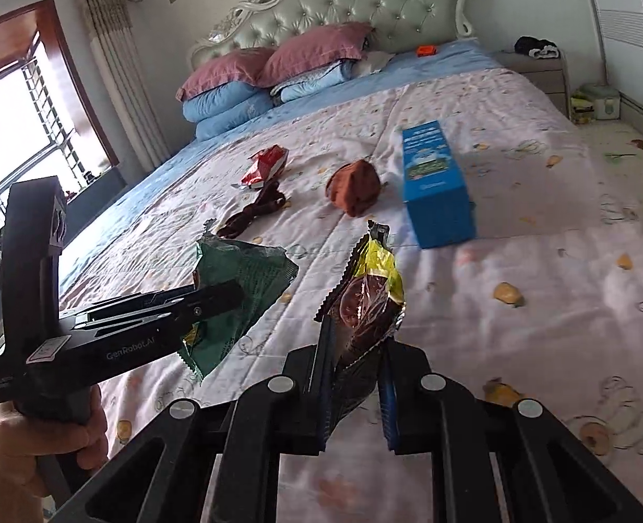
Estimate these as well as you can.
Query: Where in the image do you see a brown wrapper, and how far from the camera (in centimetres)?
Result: (368, 305), 10.4 centimeters
